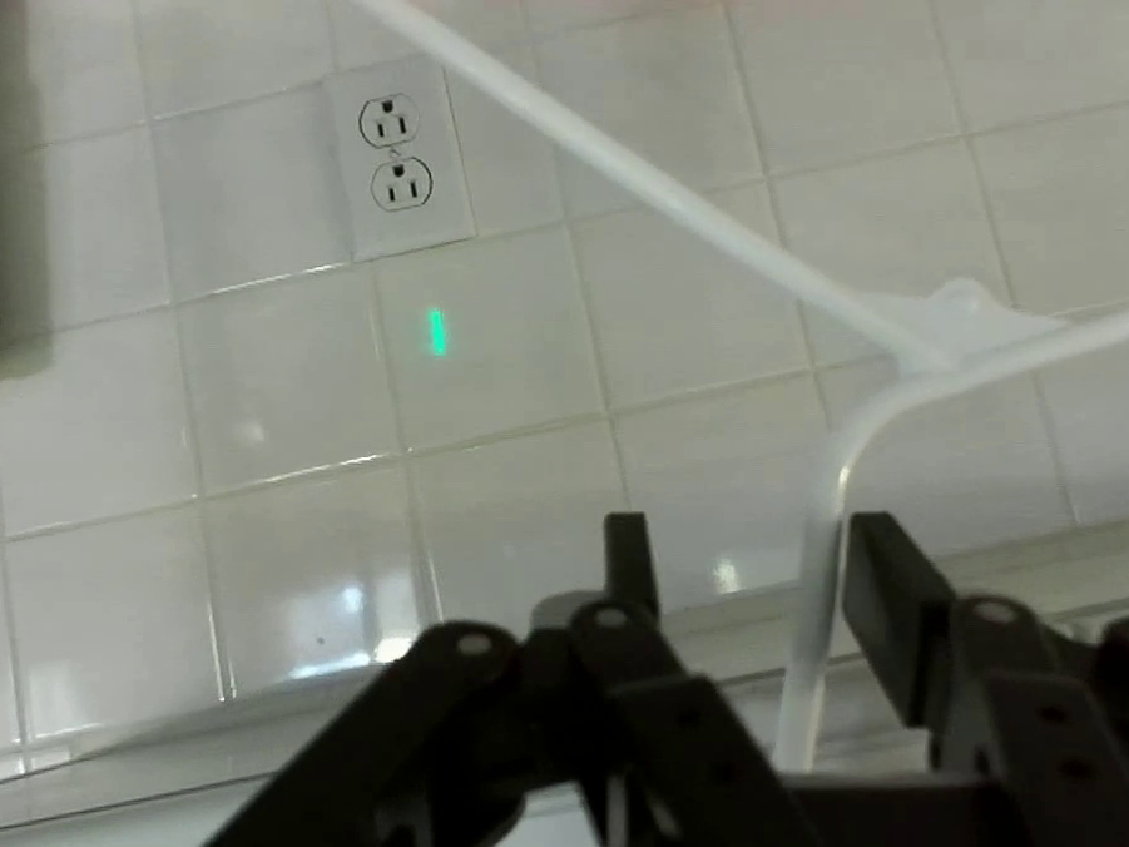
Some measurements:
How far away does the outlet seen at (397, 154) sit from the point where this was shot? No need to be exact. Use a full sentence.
From the viewpoint of this photo, the outlet seen at (397, 154) is 55cm away.
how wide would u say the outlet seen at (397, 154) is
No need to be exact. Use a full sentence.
The outlet seen at (397, 154) measures 7cm across.
